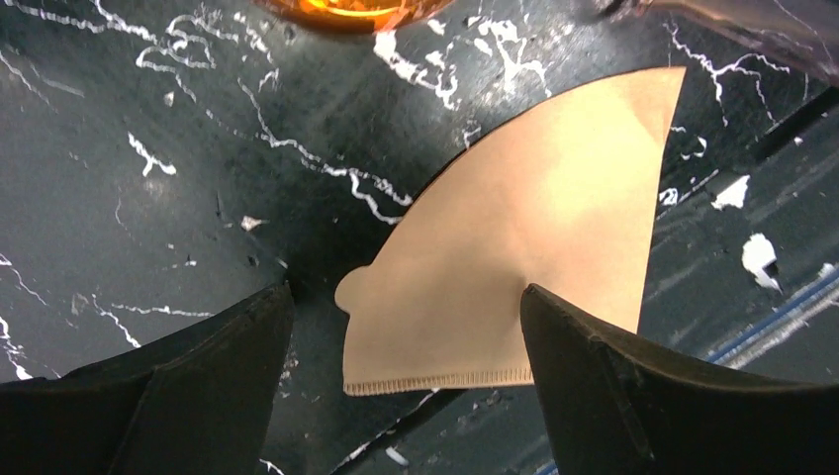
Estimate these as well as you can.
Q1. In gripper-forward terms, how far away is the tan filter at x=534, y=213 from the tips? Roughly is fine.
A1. approximately 2 centimetres

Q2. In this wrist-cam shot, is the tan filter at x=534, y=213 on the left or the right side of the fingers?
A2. right

